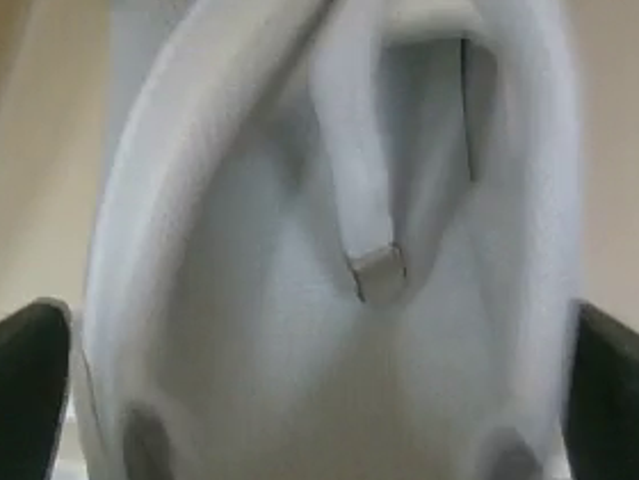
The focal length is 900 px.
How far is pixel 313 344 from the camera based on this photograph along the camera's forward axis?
5.70 inches

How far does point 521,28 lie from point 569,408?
0.060 meters

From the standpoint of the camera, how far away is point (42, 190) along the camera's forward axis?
0.603 feet

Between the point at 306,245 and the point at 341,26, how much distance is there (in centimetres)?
3.7

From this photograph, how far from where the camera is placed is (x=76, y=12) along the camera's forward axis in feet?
0.655

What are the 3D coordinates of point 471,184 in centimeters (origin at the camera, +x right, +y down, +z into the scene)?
(2.4, -0.9, 14.2)

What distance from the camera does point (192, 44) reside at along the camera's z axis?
12.0 cm

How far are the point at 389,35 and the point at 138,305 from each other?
0.052 metres

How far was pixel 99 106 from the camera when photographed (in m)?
0.191

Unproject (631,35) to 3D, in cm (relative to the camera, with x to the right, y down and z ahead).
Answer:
(7.1, -4.6, 20.0)

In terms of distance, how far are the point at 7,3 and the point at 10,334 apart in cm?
10.7

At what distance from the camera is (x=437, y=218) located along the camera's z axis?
0.471 feet

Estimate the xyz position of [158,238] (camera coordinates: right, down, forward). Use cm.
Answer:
(-2.1, 0.0, 11.6)

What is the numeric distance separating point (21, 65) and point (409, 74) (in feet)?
0.318

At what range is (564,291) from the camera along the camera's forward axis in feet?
0.423

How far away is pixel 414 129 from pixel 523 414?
0.047 meters

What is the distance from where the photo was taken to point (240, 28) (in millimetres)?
120

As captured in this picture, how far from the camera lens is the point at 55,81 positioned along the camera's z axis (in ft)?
0.634
